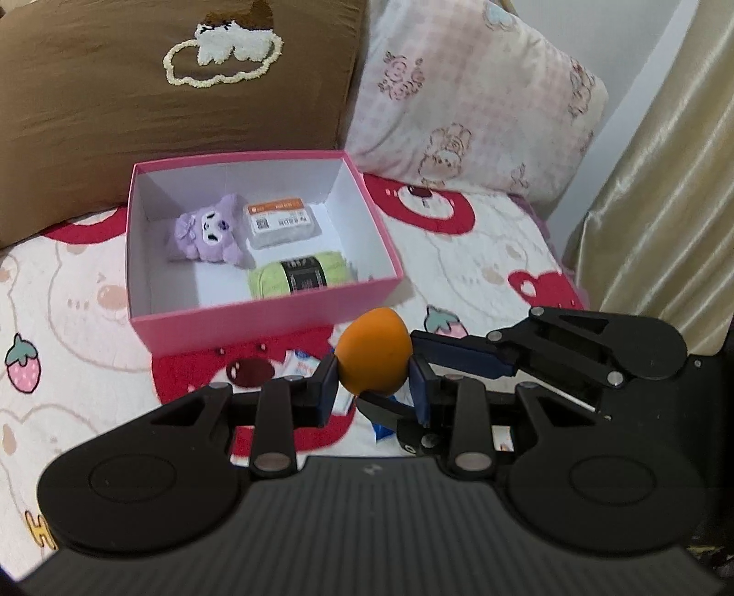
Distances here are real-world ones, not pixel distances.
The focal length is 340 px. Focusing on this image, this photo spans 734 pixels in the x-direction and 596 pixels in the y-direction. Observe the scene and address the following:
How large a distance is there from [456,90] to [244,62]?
0.343 m

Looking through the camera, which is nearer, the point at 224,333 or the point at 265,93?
the point at 224,333

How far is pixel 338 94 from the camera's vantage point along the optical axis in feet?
1.445

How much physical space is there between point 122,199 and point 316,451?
421 mm

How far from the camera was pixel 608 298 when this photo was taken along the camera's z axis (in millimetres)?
878

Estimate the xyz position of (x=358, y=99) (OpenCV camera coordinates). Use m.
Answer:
(-0.021, -0.294, 0.491)

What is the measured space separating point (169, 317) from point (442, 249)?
0.435 m

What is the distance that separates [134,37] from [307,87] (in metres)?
0.256

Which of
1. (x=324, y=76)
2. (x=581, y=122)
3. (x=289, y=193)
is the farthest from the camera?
(x=581, y=122)

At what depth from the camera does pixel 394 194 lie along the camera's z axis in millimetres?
594

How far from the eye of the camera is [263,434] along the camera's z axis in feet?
0.233

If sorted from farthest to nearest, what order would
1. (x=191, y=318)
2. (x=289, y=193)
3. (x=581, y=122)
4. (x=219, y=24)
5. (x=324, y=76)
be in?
1. (x=581, y=122)
2. (x=289, y=193)
3. (x=324, y=76)
4. (x=219, y=24)
5. (x=191, y=318)

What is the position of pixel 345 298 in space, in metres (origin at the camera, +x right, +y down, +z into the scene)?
(-0.027, 0.015, 0.361)

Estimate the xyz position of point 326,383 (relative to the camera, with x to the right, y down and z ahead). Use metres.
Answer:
(-0.016, 0.036, 0.120)

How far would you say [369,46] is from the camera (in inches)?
17.19

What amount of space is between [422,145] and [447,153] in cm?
6.0

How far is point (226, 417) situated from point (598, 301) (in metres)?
1.108

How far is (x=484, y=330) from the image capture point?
50.6cm

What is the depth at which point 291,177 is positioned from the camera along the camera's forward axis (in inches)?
17.67

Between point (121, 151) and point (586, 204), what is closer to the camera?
point (121, 151)

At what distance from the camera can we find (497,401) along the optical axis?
0.307 ft

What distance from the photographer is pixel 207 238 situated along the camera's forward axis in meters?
0.385

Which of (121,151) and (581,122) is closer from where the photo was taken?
(121,151)
